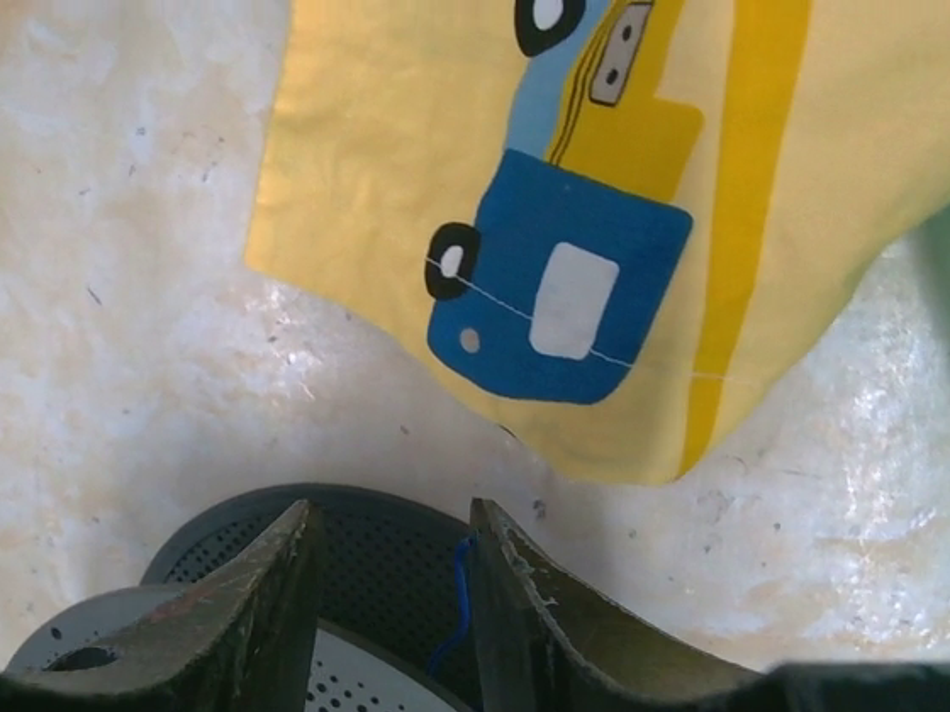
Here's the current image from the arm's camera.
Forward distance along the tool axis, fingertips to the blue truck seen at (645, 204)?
2.4 cm
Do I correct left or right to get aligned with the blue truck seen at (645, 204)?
right
